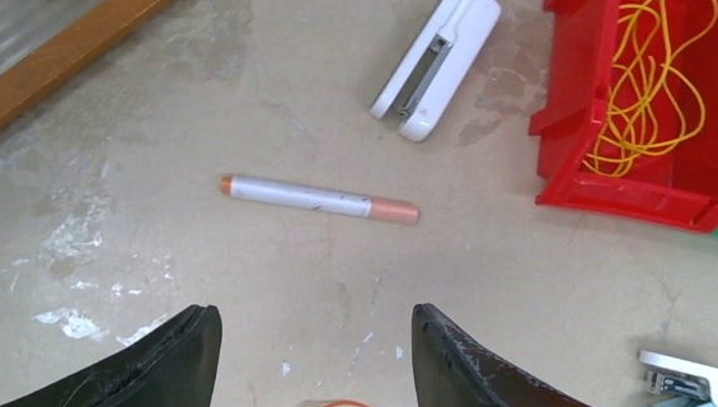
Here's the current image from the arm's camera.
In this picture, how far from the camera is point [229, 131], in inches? I'd say 13.4 inches.
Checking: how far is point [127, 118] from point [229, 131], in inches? It comes to 2.4 inches.
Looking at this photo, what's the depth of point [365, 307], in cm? That's 34.2 centimeters.
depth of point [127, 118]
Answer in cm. Somewhere near 33.0 centimeters.
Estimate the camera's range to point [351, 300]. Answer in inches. The depth is 13.4 inches.
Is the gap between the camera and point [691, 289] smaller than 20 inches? Yes
